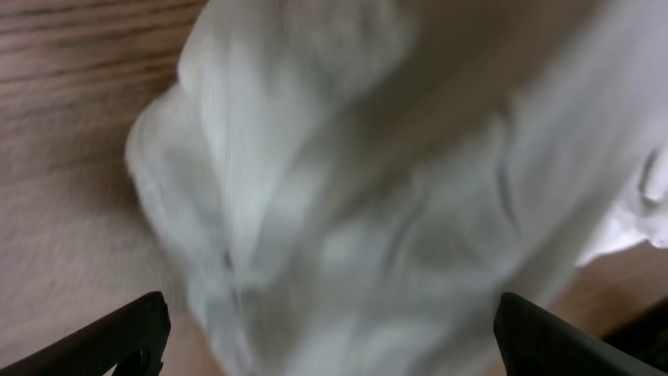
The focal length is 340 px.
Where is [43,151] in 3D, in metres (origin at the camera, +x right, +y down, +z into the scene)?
(-0.072, -0.009, 0.083)

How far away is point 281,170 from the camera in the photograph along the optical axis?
0.106 metres

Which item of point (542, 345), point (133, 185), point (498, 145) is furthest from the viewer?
point (498, 145)

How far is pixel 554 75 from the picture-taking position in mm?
139

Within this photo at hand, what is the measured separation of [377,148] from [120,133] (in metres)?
0.076

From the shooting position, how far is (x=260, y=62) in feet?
0.298

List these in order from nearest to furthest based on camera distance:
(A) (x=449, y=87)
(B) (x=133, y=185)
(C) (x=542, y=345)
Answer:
(C) (x=542, y=345), (B) (x=133, y=185), (A) (x=449, y=87)

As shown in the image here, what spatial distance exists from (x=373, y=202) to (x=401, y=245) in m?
0.030

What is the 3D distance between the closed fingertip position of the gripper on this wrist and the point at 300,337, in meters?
0.058

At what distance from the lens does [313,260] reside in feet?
0.413

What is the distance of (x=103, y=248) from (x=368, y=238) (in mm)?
89

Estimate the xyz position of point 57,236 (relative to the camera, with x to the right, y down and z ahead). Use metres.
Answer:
(-0.078, 0.013, 0.094)

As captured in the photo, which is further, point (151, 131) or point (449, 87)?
point (449, 87)

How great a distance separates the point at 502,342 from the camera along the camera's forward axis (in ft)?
0.302

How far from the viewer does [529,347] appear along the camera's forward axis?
0.080 meters

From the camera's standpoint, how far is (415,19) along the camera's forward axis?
10.0cm

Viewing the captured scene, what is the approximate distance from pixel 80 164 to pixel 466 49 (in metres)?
0.120

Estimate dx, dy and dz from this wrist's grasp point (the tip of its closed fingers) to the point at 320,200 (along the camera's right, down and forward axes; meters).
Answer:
(-0.004, -0.030, 0.020)

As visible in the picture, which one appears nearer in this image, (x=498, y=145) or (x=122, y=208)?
(x=122, y=208)

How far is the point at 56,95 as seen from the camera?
7.8 cm

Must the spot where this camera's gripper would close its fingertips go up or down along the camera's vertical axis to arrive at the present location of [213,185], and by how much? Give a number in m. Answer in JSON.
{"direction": "up", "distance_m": 0.035}

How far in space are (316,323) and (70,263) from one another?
0.090 metres

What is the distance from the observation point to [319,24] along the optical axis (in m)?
0.092

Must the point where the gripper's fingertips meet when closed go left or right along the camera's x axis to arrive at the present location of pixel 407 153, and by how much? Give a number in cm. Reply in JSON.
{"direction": "right", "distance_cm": 2.7}

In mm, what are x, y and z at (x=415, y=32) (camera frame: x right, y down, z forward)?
(25, -48, 103)

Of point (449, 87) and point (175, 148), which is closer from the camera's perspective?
point (175, 148)

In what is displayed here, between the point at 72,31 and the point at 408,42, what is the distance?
8.6 cm
